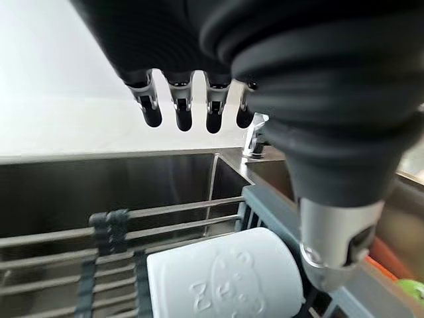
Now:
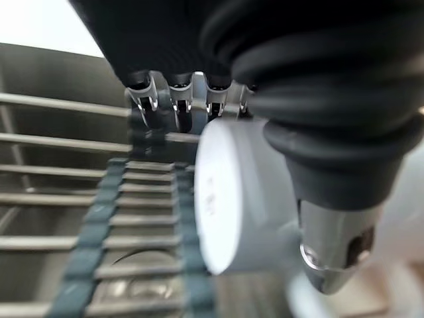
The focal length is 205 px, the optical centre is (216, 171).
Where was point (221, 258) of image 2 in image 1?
out of view
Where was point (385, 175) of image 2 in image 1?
on the gripper
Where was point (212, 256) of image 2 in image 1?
out of view
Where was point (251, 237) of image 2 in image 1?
out of view
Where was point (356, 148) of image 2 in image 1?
on the gripper
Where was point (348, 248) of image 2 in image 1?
on the gripper
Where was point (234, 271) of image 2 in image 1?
out of view
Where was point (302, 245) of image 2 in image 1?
on the gripper
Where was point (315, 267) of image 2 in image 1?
on the gripper
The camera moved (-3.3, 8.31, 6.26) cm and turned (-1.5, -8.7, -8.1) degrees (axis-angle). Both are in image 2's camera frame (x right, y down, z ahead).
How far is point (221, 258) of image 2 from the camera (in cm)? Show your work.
In image 1: out of view, so can't triangulate
Depth ≈ 9.6 cm
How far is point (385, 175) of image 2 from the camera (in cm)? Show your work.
In image 1: it moves with the camera, so can't triangulate
Depth ≈ 5.1 cm
